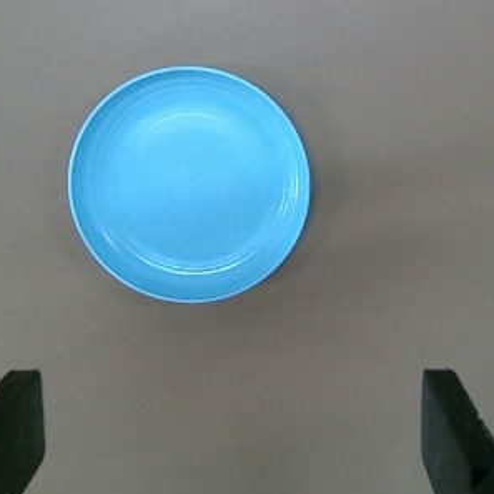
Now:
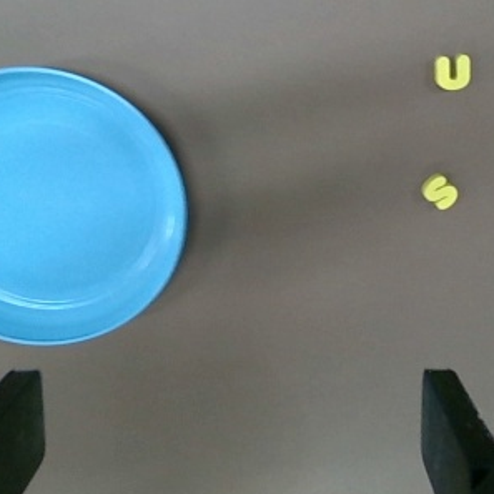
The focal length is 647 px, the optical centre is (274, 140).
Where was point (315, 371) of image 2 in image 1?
[412, 339]
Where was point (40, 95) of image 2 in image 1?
[194, 91]
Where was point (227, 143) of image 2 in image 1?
[342, 135]
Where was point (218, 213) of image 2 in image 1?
[333, 195]
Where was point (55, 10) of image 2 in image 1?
[208, 24]
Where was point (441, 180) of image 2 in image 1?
out of view
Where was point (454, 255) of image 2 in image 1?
out of view
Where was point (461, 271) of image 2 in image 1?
out of view
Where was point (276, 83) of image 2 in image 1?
[384, 85]
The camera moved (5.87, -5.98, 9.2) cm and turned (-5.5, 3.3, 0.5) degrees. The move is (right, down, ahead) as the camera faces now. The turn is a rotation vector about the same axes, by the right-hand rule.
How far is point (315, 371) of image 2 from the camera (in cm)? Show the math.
Same point in image 1: (412, 339)
Lens distortion: small
Without the rotation = (412, 339) rotated by (5.5, -3.3, -0.5) degrees = (372, 270)
Shift in y = 270 - 371 = -101 px
Pixels from centre = 270 - 140 = 130 px
Depth = (focal length × move down - pixels from centre × move ahead) / shift = (647 × (-5.98) - 130 × 9.2) / (-101) = (-3869.06 - 1196) / (-101) = -5065.06 / (-101) = 50.1 cm
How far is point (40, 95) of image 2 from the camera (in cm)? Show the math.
Same point in image 1: (194, 91)
Lens distortion: small
Without the rotation = (194, 91) rotated by (5.5, -3.3, -0.5) degrees = (154, 28)
Shift in x = 154 - 40 = 114 px
Pixels from centre = 154 - 274 = -120 px
Depth = (focal length × move right - pixels from centre × move ahead) / shift = (647 × 5.87 - (-120) × 9.2) / 114 = (3797.89 - (-1104)) / 114 = 4901.89 / 114 = 43.0 cm
